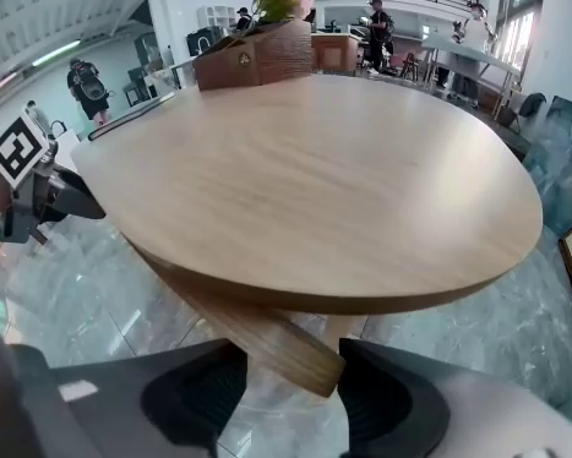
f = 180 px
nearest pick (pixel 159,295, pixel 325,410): pixel 325,410
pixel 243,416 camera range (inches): 11.2
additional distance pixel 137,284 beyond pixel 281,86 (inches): 13.4
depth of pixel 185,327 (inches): 17.1
